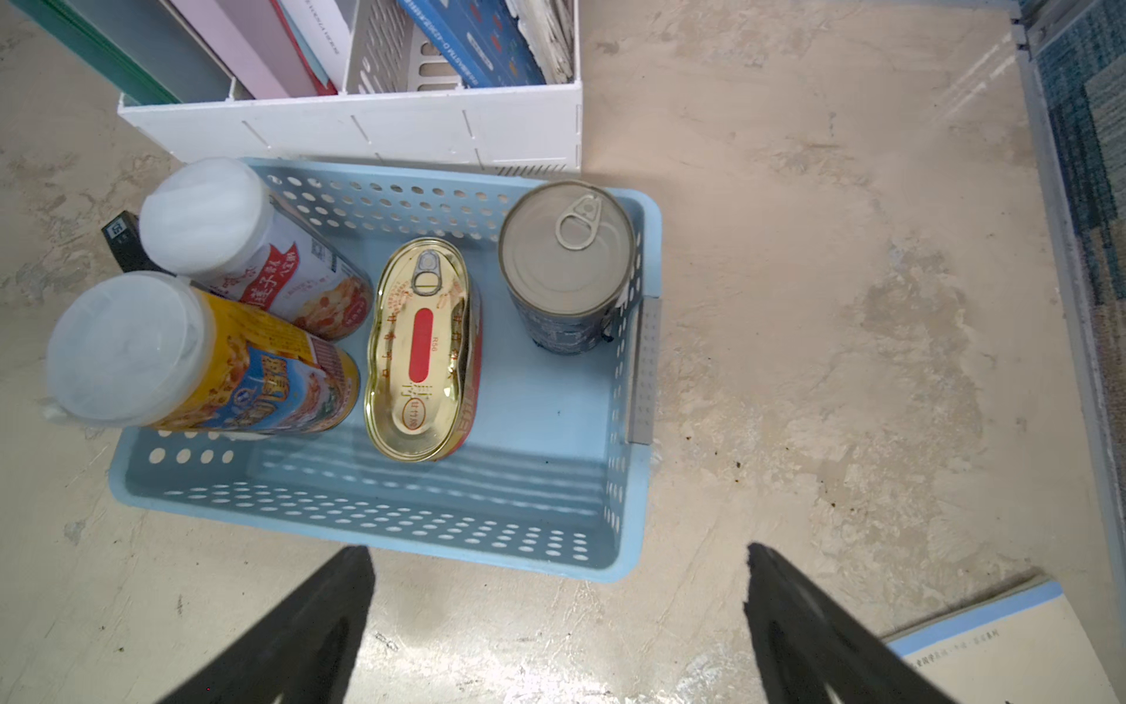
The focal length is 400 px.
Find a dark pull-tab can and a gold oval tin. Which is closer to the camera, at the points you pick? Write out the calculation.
Dark pull-tab can: pixel (566, 261), depth ≈ 21.5 cm
Gold oval tin: pixel (424, 351), depth ≈ 27.5 cm
Comparison: 21.5 < 27.5
Answer: dark pull-tab can
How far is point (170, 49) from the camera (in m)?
0.282
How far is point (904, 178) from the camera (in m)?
0.338
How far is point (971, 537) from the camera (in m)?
0.271
